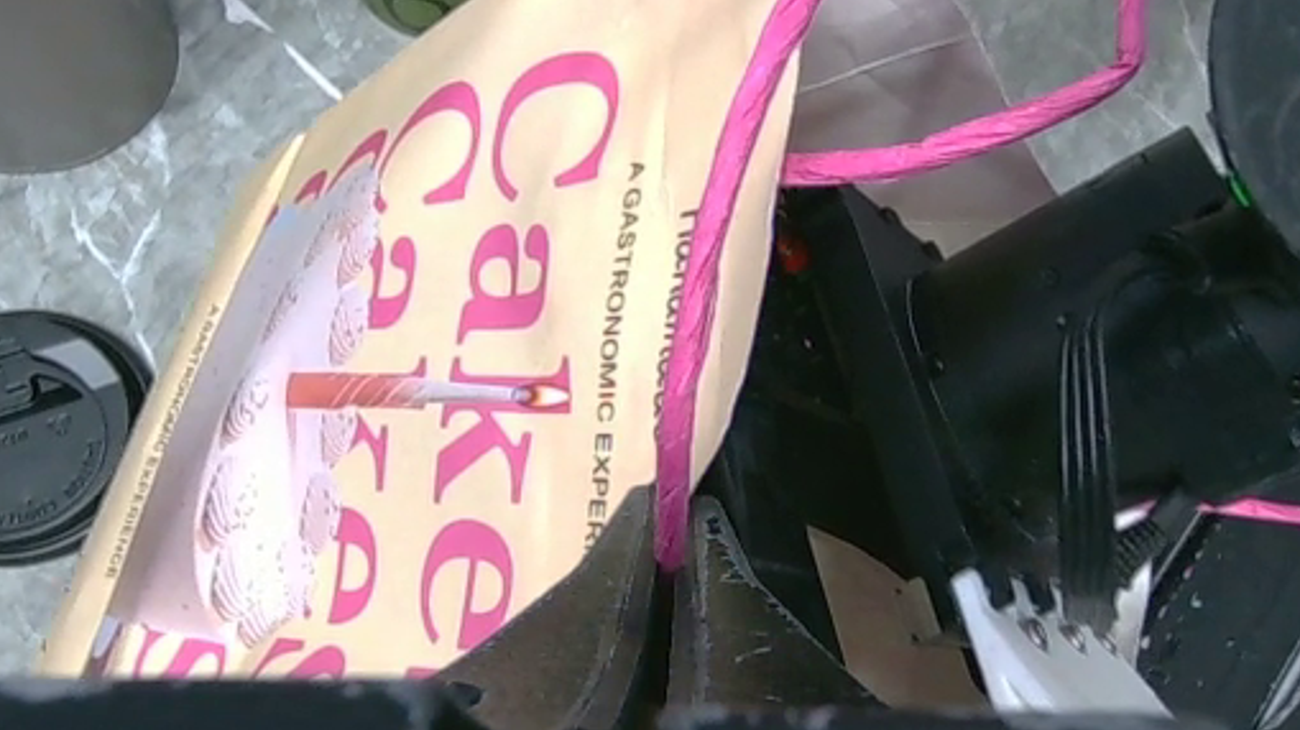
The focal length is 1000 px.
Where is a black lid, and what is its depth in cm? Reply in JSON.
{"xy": [24, 399], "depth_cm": 33.9}
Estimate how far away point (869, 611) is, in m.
0.170
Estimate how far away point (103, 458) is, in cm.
34.0
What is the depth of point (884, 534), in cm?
18.2
